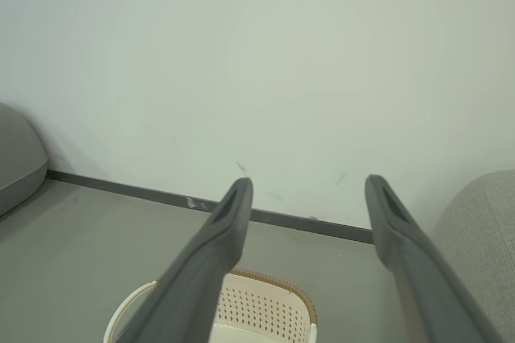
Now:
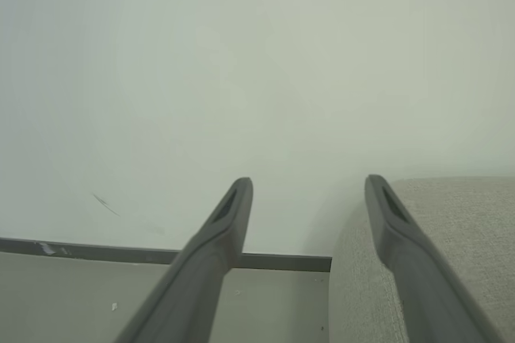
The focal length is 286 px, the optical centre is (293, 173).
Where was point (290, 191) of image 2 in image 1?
[398, 174]
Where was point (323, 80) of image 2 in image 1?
[445, 81]
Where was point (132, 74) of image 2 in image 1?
[291, 72]
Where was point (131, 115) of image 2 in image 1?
[283, 103]
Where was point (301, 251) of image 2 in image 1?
hidden
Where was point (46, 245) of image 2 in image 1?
[190, 200]
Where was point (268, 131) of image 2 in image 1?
[390, 122]
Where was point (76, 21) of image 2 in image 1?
[260, 32]
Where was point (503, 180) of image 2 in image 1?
out of view
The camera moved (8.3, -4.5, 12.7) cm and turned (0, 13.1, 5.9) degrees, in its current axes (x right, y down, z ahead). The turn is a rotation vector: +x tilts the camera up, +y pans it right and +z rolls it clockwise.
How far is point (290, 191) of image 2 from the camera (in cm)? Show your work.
Same point in image 1: (398, 174)
Lens distortion: small
Without the rotation = (398, 174) rotated by (0, -13.1, -5.9) degrees = (328, 167)
Parallax in x = 328 - 290 = 38 px
Pixels from centre = 328 - 293 = 35 px
Depth = (focal length * move right - pixels from centre * move ahead) / parallax = (286 * 8.3 - 35 * 12.7) / 38 = (2373.8 - 444.5) / 38 = 1929.3 / 38 = 50.8 cm
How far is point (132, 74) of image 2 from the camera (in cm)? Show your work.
Same point in image 1: (291, 72)
Lens distortion: small
Without the rotation = (291, 72) rotated by (0, -13.1, -5.9) degrees = (214, 73)
Parallax in x = 214 - 132 = 82 px
Pixels from centre = 214 - 293 = -79 px
Depth = (focal length * move right - pixels from centre * move ahead) / parallax = (286 * 8.3 - (-79) * 12.7) / 82 = (2373.8 - (-1003.3)) / 82 = 3377.1 / 82 = 41.2 cm
